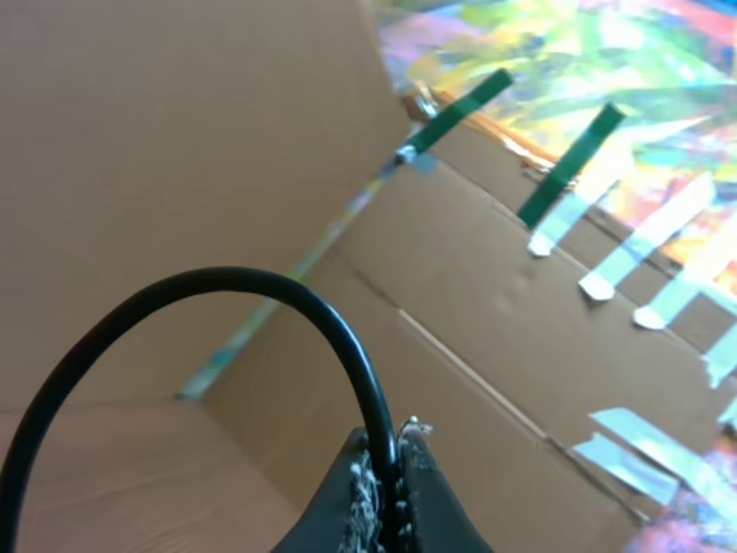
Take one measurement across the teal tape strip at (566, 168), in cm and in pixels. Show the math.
Physical size ≈ 31.2 cm
Opposite edges: (524, 222), (616, 108)
Size in pixels = sqrt((616 - 524)^2 + (222 - 108)^2) = 146 px
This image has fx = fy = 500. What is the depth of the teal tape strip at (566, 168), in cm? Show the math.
Depth = focal length * physical size / size in pixels = 500 * 31.2 / 146 = 106.8 cm
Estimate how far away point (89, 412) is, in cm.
79.8
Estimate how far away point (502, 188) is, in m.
1.06
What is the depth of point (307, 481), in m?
1.03
